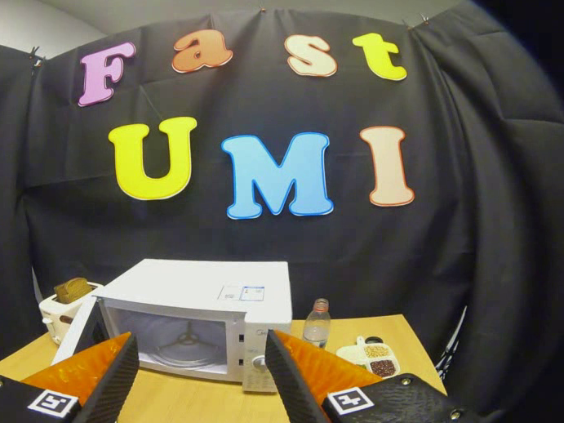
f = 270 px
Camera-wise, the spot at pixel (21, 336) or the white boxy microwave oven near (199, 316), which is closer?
The white boxy microwave oven near (199, 316)

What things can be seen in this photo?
Microwave, toaster with bread, bottle, divided tray of food, colorful letters, black curtain, gripper fingers

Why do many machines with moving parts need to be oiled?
Oil reduces friction between the moving parts, so they run smoothly and wear out more slowly.

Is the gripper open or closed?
The gripper is open, with a wide gap between its two fingers.

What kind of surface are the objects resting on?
A light wooden tabletop

